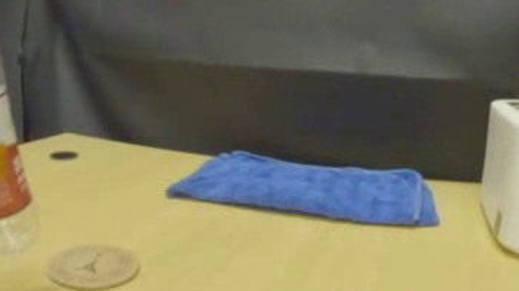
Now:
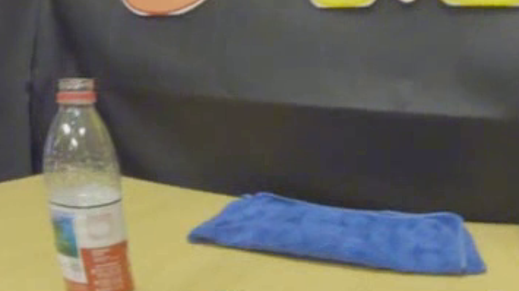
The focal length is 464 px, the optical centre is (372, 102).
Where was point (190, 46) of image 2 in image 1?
[171, 15]
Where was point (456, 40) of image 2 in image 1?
[417, 7]
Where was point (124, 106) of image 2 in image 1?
[110, 72]
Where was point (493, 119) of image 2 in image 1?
[451, 81]
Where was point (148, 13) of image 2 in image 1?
out of view
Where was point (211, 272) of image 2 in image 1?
[184, 223]
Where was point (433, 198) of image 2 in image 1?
[396, 156]
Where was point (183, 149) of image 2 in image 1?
[165, 114]
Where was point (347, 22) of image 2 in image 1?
out of view
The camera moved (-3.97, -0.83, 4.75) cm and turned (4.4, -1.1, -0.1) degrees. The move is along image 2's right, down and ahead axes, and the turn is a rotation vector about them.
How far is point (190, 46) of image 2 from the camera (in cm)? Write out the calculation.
In image 1: (171, 15)
Lens distortion: too large to triangulate
Depth ~ 79.0 cm
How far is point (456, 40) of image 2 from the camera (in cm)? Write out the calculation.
In image 1: (417, 7)
Lens distortion: too large to triangulate
Depth ~ 64.9 cm
